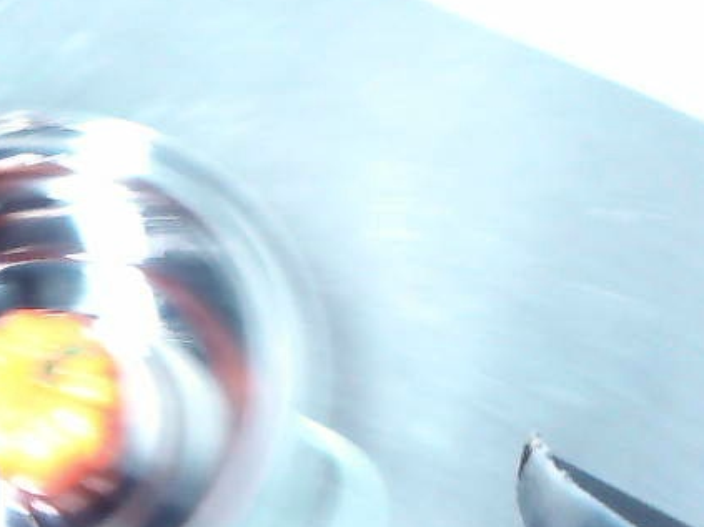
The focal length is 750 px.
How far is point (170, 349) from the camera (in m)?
0.40
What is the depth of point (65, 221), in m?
0.36
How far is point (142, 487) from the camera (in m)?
0.36
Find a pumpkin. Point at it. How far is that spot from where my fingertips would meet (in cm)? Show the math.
Where the fingertips would meet: at (258, 463), depth ≈ 13.4 cm
Pumpkin: at (30, 379), depth ≈ 30.8 cm
Ahead = object depth − fingertip depth = 30.8 − 13.4 = 17.4 cm
Right of the fingertips ≈ -9.4 cm
Down from the fingertips ≈ -0.1 cm
Straight-line distance = √(ahead² + right² + down²) = √(17.4² + (-9.4)² + (-0.1)²) = 19.8 cm
